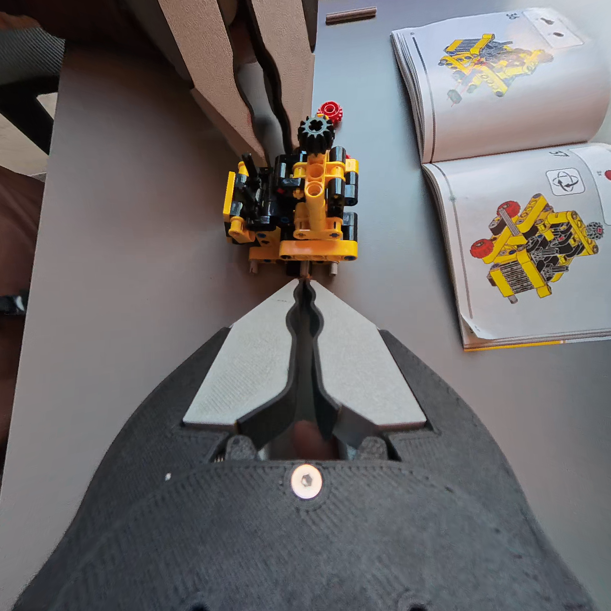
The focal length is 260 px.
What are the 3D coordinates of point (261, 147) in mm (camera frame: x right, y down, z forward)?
(-25, -88, 144)

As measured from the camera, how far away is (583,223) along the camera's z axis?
0.447 feet

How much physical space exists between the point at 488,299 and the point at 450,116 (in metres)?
0.114

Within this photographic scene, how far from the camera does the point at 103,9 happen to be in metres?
0.196

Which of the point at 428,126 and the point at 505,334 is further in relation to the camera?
the point at 428,126

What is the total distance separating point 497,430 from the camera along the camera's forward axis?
12.8cm

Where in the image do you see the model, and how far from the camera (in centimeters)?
[297, 211], 11.9 centimeters

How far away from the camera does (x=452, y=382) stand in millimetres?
135

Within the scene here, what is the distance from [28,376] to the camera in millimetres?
157

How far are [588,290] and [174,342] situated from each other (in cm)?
23.0

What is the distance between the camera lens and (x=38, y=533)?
0.135 m

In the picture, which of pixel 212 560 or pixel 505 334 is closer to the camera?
pixel 212 560

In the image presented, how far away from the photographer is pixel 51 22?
0.211 meters

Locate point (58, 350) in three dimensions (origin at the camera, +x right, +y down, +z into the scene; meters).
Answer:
(-0.154, 0.028, 0.160)

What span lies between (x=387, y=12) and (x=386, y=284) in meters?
0.225

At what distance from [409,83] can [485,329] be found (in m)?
0.167

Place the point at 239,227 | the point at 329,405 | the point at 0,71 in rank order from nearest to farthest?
the point at 329,405 → the point at 239,227 → the point at 0,71

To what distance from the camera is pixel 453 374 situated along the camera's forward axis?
0.136m

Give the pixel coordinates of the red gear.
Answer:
(330, 110)
